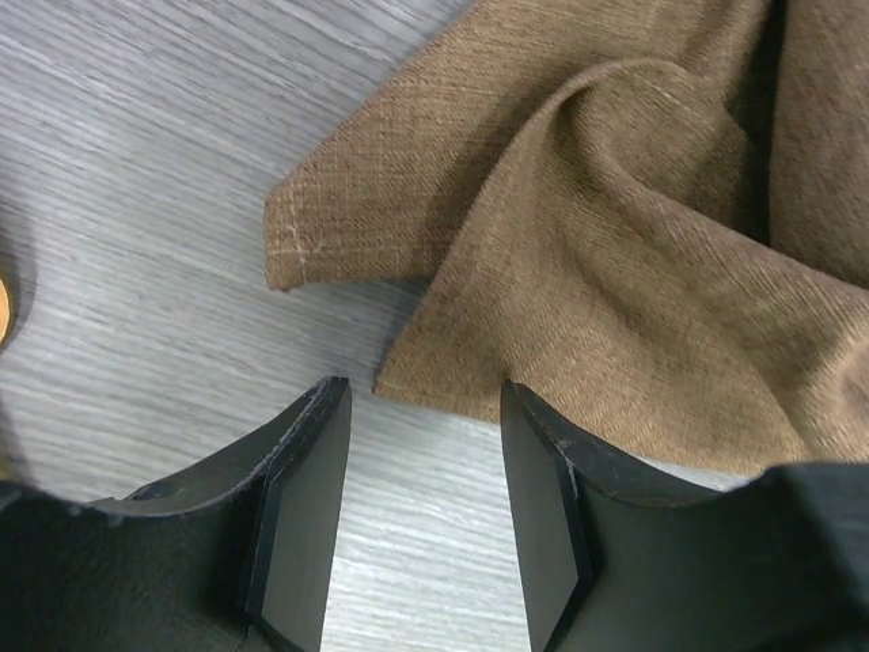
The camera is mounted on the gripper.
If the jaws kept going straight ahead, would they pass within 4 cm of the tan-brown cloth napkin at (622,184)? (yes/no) No.
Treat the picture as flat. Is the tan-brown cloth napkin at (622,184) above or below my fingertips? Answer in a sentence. In the picture, the tan-brown cloth napkin at (622,184) is above the fingertips.
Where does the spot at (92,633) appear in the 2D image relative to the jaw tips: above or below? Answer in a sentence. The spot at (92,633) appears below the jaw tips in the 2D image.
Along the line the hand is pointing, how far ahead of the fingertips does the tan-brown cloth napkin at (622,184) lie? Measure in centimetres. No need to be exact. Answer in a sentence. Depth-wise, along the approach, the tan-brown cloth napkin at (622,184) lies in front of the fingers by 4 cm.
